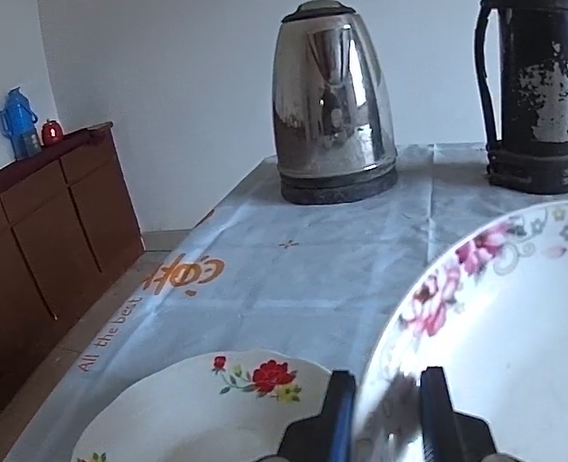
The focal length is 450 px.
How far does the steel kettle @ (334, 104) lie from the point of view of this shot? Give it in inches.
It's roughly 20.1 in from the lens.
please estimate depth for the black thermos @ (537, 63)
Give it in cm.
The camera is 40.6 cm from the black thermos @ (537, 63).
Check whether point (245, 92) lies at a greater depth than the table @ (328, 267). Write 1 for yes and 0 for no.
1
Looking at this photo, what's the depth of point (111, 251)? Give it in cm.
Estimated at 228.9 cm.
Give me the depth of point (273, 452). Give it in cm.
I'd estimate 22.8 cm.
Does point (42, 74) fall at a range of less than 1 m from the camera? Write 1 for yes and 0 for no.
0
